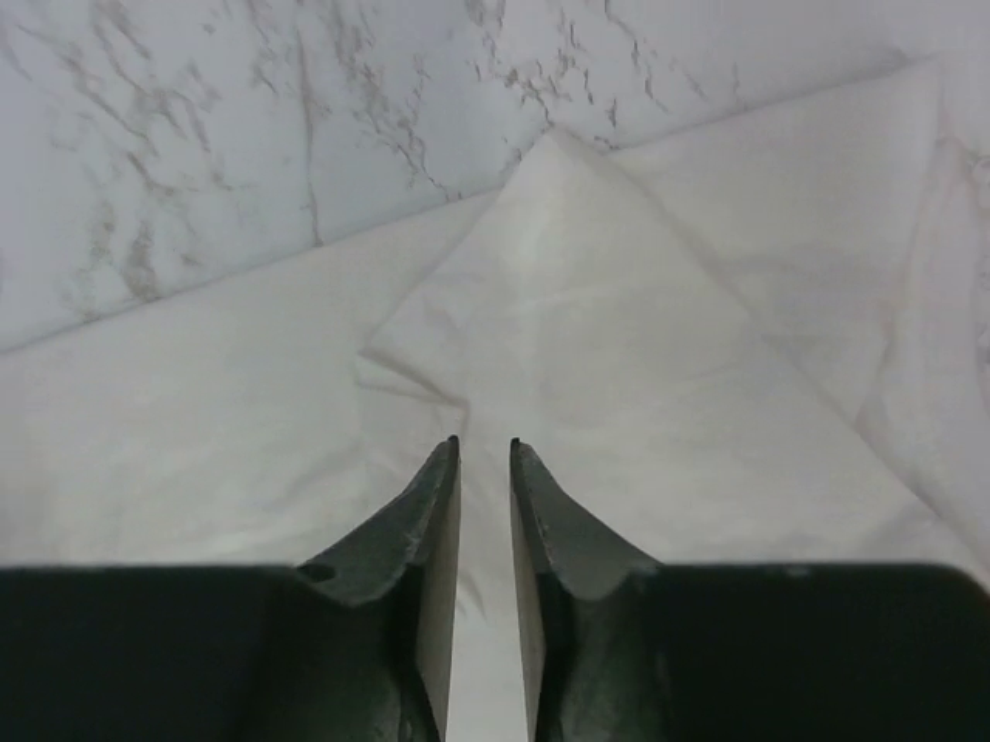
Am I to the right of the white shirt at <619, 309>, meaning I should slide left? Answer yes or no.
No
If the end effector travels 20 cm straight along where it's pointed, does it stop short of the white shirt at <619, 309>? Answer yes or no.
No
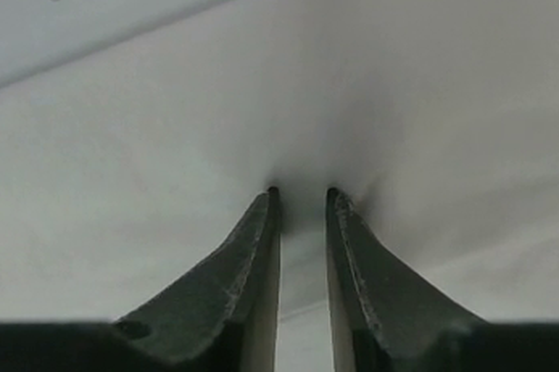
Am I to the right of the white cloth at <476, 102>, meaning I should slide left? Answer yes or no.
No
